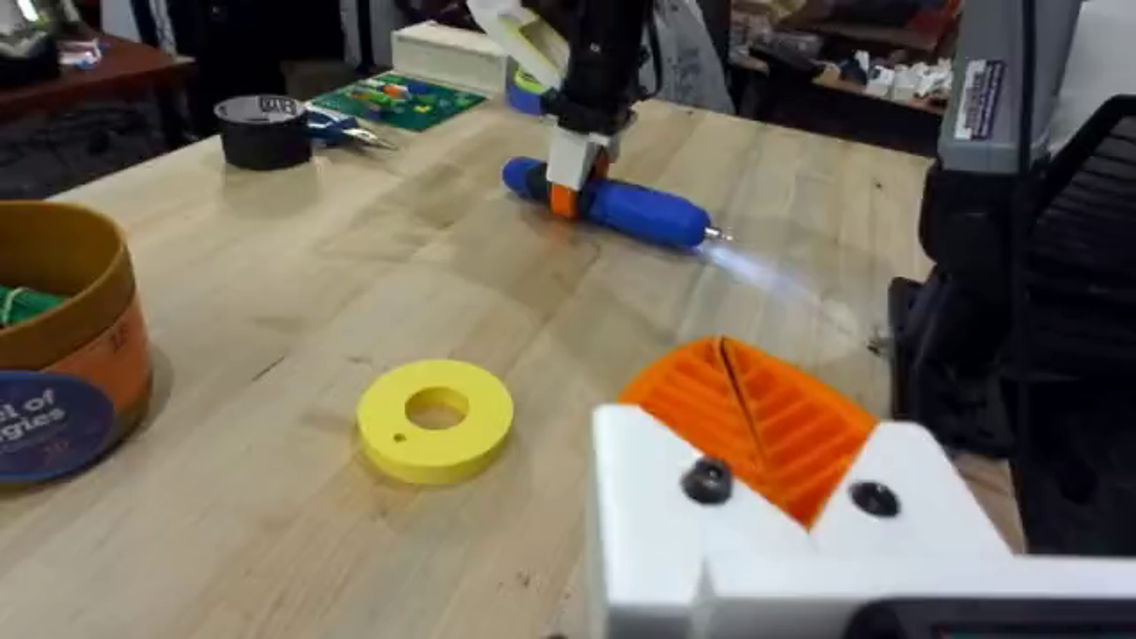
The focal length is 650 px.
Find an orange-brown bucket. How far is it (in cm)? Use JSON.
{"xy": [77, 370], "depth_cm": 30.3}
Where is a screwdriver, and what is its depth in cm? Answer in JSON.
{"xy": [648, 213], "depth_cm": 56.6}
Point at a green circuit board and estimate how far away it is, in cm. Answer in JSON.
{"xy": [416, 109], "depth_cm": 81.6}
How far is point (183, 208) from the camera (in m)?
0.568
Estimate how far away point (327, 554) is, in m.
0.311
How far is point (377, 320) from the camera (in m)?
0.464
